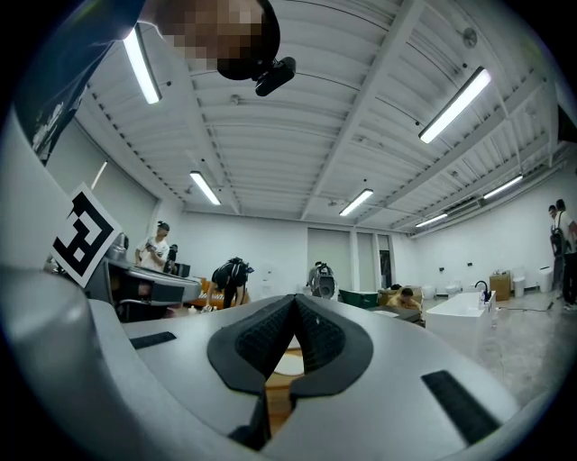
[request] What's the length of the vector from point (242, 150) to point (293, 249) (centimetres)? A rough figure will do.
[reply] About 276 centimetres, straight-line.
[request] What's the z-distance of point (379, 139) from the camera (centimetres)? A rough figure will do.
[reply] Somewhere near 149 centimetres.
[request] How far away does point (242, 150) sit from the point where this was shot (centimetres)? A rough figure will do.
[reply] Depth: 186 centimetres.
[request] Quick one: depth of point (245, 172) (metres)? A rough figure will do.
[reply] 2.34 metres, roughly.
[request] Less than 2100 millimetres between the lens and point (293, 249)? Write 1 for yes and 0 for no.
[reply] 0
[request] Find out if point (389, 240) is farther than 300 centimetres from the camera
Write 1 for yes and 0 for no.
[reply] 1
